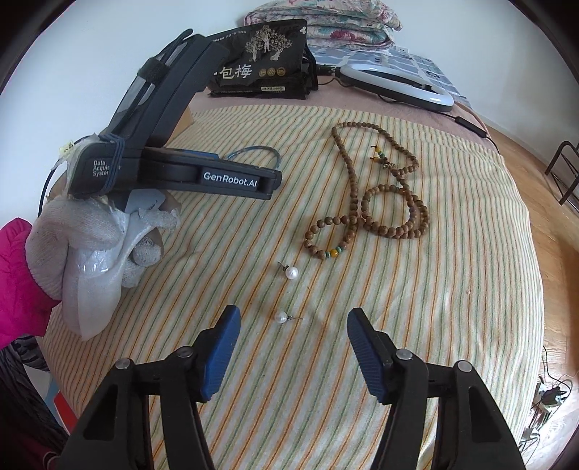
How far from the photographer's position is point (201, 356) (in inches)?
2.83

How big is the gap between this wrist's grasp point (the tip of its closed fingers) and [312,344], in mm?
25

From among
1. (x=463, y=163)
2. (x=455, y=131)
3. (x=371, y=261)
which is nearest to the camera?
(x=371, y=261)

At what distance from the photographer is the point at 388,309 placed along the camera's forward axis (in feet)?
0.451

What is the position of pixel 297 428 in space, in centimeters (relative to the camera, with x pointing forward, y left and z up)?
(10.4, -0.4, -10.8)

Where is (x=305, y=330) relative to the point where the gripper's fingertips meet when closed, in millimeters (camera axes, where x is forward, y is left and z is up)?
(7, -8, -15)

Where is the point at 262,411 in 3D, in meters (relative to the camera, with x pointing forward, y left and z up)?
(0.111, 0.018, -0.100)

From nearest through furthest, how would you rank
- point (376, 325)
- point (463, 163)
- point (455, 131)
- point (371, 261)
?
point (376, 325) → point (371, 261) → point (463, 163) → point (455, 131)

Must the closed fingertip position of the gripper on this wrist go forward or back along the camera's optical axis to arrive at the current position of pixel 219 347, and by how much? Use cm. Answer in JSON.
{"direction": "back", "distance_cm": 4.8}

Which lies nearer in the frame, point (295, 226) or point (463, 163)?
point (295, 226)

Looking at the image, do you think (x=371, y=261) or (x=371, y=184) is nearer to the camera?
(x=371, y=261)

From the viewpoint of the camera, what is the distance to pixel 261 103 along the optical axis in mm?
319

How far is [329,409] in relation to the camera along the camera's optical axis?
10.8 cm

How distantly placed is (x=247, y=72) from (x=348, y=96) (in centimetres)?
18.9

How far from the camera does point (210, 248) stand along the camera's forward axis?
0.174 meters

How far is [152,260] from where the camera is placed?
0.417 ft

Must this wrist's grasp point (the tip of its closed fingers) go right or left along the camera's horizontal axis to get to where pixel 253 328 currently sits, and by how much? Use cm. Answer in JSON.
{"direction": "left", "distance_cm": 2.6}

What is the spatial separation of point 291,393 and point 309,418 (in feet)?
0.066

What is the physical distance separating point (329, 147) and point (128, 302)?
0.254 m

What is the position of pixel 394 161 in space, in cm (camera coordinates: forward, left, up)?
(20.7, -11.1, 9.7)

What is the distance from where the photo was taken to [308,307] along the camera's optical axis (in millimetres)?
145

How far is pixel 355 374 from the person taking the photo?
118mm

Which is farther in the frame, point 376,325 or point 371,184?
point 371,184

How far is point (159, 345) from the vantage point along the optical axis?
13.6 cm

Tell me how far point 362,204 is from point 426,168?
0.350 feet

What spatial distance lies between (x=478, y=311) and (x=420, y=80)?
0.538m

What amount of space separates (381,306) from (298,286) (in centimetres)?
5.9
